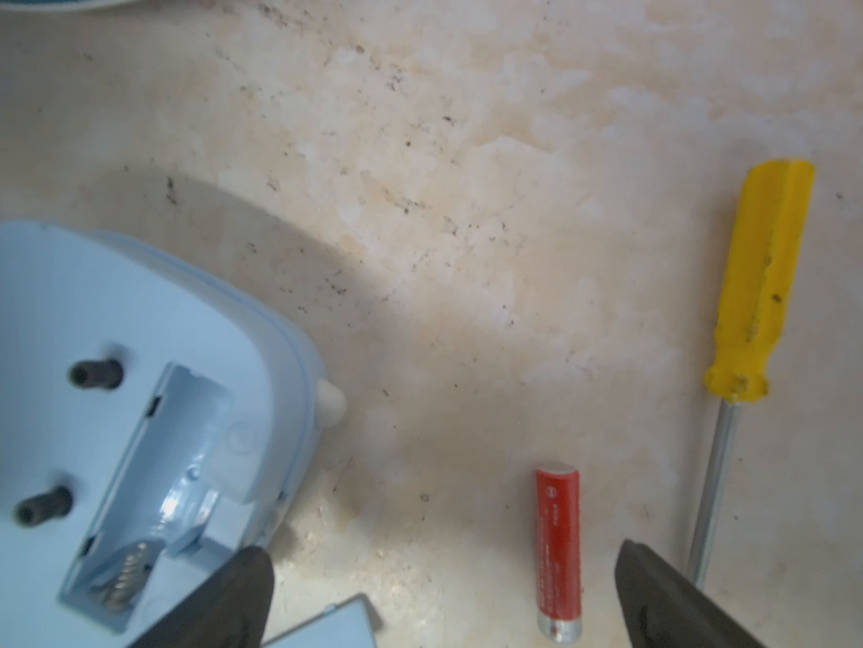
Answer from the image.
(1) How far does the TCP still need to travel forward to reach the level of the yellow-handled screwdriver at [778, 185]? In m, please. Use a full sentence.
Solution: The axial distance from the jaws to the yellow-handled screwdriver at [778, 185] is 0.052 m.
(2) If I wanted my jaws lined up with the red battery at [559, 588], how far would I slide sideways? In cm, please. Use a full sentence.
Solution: Centering the tool tip on the red battery at [559, 588] calls for a sideways translation of 3.3 cm right.
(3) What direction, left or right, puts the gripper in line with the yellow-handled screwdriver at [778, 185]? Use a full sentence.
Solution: The yellow-handled screwdriver at [778, 185] is positioned to the gripper's right.
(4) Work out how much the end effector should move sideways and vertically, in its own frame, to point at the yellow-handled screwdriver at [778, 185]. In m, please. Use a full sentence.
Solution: The alignment correction needed for the yellow-handled screwdriver at [778, 185] in the tool frame is 0.096 m right and 0.079 m up.
